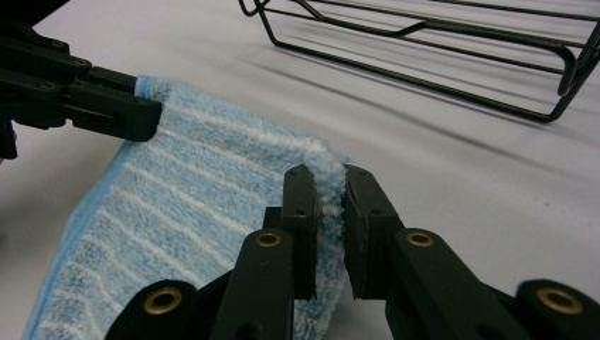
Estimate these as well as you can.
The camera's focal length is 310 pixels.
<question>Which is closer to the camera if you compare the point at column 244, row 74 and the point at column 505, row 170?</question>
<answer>point at column 505, row 170</answer>
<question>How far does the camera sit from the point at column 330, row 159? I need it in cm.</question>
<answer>10.5</answer>
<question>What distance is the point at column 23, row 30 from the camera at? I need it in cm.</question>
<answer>16.6</answer>
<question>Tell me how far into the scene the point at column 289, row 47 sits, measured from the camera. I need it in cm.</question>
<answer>24.5</answer>
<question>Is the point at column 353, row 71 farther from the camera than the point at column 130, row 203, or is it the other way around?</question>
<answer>point at column 353, row 71</answer>
